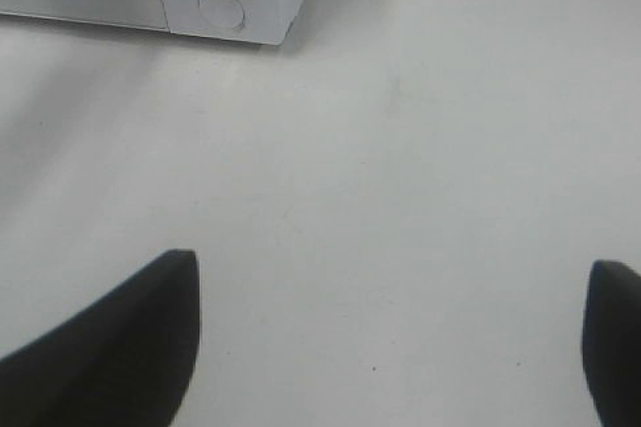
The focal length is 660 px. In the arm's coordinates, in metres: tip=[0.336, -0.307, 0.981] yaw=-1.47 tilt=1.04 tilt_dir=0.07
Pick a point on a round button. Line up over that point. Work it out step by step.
Round button: at (222, 11)
Going straight down, the gripper lands: below the picture
Error right in the picture ≈ -0.117 m
Error up in the picture ≈ 0.341 m
Picture right, in the arm's axes = (cos(yaw), sin(yaw)) = (cos(-1.47), sin(-1.47)) = (0.101, -0.995)
Picture up, in the arm's axes = (-sin(yaw), cos(yaw)) = (0.995, 0.101)
Move = error right · picture right + error up · picture up = -0.117 · (0.101, -0.995) + 0.341 · (0.995, 0.101) = (0.327, 0.151) m
Goal = tip + move = (0.336, -0.307) + (0.327, 0.151) = (0.663, -0.156) m
Length of the move = √(0.327² + 0.151²) = 0.360 m
Lined up to begin with (within 0.02 m)? 0.360 ≥ 0.02, so no
